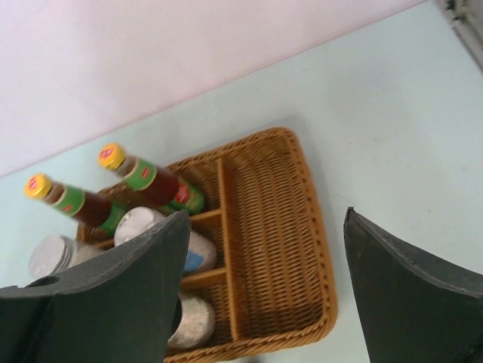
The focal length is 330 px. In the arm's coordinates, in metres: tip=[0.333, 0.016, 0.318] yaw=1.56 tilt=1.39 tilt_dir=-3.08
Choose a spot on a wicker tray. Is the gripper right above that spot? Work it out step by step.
Wicker tray: pixel (267, 287)
Where the gripper would land: (357, 302)
Gap right in the picture ~ -0.117 m
Gap up in the picture ~ 0.025 m
Picture right, in the arm's axes = (cos(yaw), sin(yaw)) = (cos(1.56), sin(1.56)) = (0.011, 1.000)
Picture up, in the arm's axes = (-sin(yaw), cos(yaw)) = (-1.000, 0.011)
Move = gap right * picture right + gap up * picture up = -0.117 * (0.011, 1.000) + 0.025 * (-1.000, 0.011) = (-0.026, -0.117) m
Goal = tip + move = (0.333, 0.016) + (-0.026, -0.117) = (0.307, -0.101) m
Length of the move = sqrt((-0.026)**2 + (-0.117)**2) = 0.120 m
Lined up (within 0.02 m)? 0.120 >= 0.02, so no
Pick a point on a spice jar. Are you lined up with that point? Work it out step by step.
Spice jar: pixel (143, 217)
Where the gripper would land: (357, 302)
Gap right in the picture ~ -0.212 m
Gap up in the picture ~ 0.085 m
Picture right, in the arm's axes = (cos(yaw), sin(yaw)) = (cos(1.56), sin(1.56)) = (0.011, 1.000)
Picture up, in the arm's axes = (-sin(yaw), cos(yaw)) = (-1.000, 0.011)
Move = gap right * picture right + gap up * picture up = -0.212 * (0.011, 1.000) + 0.085 * (-1.000, 0.011) = (-0.087, -0.211) m
Goal = tip + move = (0.333, 0.016) + (-0.087, -0.211) = (0.246, -0.195) m
Length of the move = sqrt((-0.087)**2 + (-0.211)**2) = 0.228 m
Lined up (within 0.02 m)? 0.228 >= 0.02, so no
